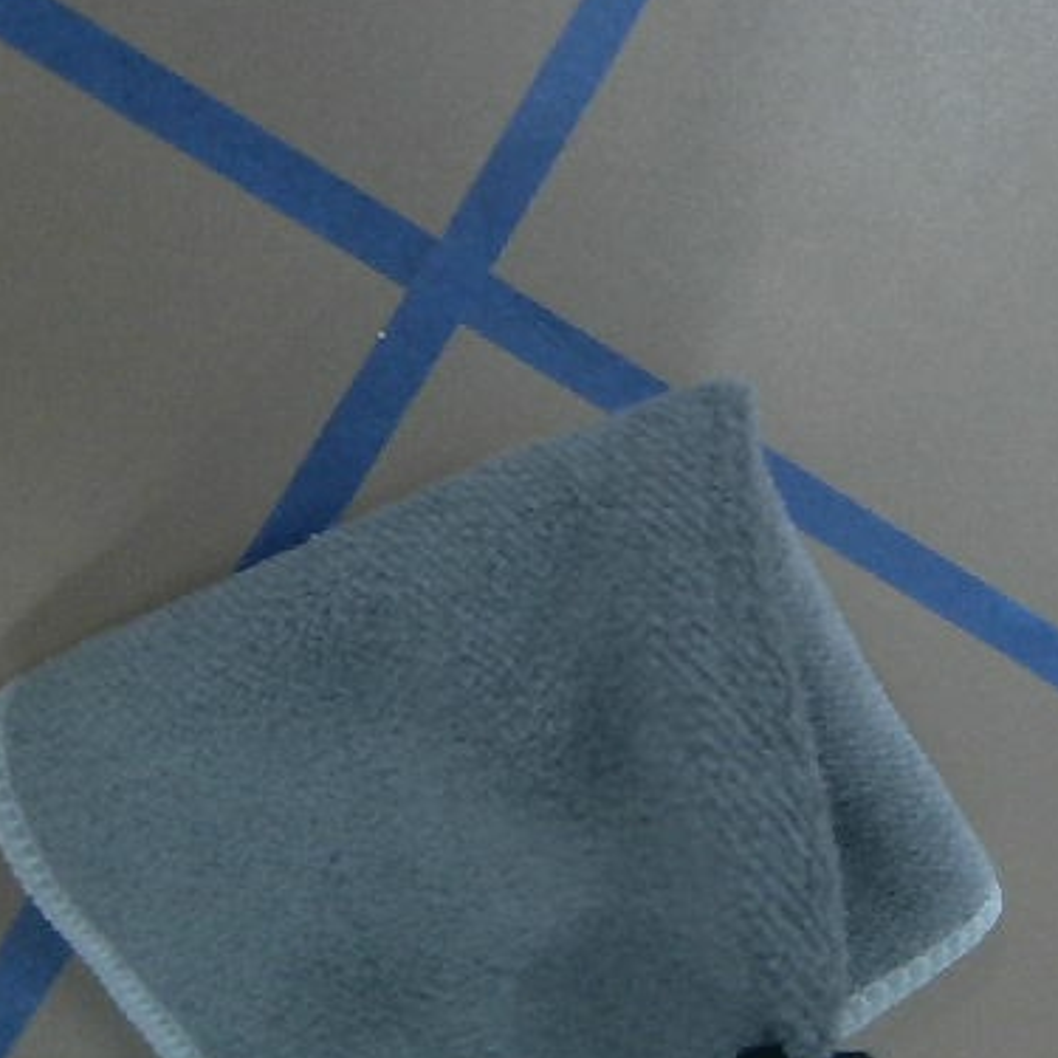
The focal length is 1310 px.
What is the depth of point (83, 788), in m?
0.199
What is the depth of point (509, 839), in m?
0.204
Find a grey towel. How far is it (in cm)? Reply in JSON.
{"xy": [492, 811], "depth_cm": 20.5}
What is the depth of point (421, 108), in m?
0.221
